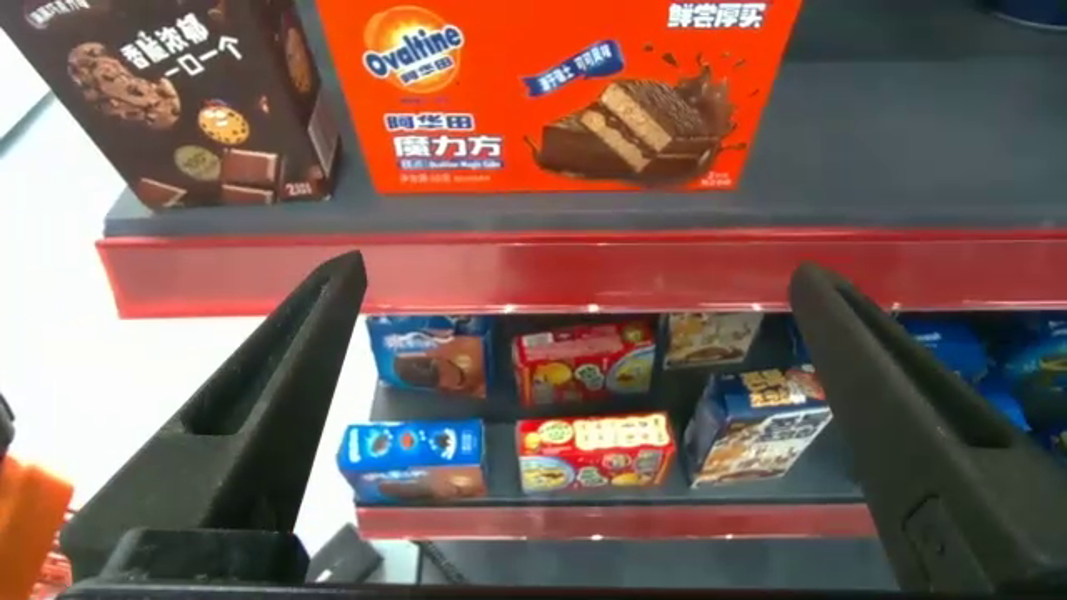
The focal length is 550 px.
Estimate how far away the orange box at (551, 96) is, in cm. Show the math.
Actual size ≈ 17.0 cm
Edge pixels: (347, 96), (767, 96)
Size in pixels = 767 - 347 = 420 px
Depth = focal length × actual size / size in pixels = 550 × 17.0 / 420 = 22.3 cm
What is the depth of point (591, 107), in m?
0.223
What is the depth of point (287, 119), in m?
0.224
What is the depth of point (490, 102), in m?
0.221
